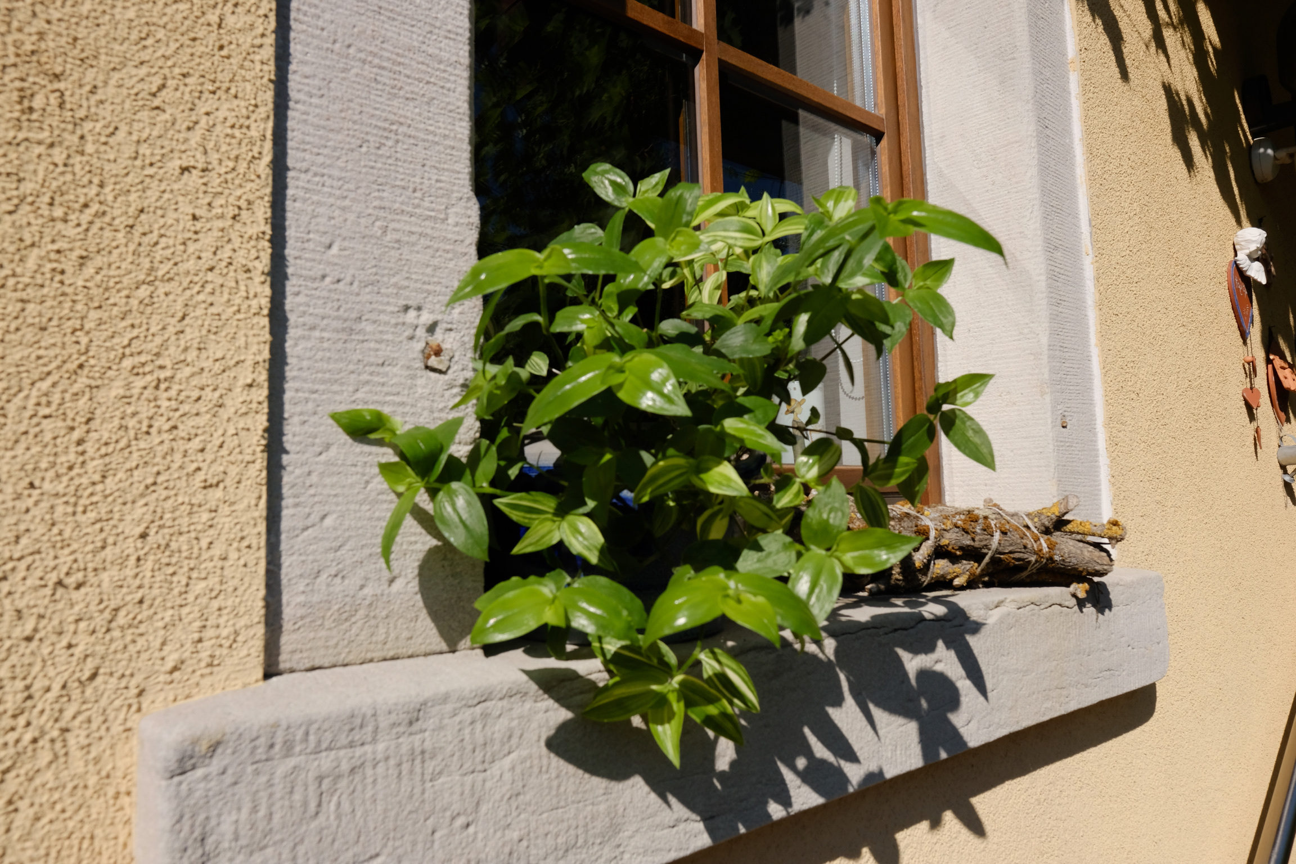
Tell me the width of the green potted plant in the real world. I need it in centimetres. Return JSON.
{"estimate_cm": 46.5}

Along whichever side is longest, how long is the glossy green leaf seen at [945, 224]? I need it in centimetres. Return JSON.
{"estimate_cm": 7.9}

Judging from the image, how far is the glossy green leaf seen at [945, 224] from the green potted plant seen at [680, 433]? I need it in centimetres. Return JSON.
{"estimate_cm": 24.3}

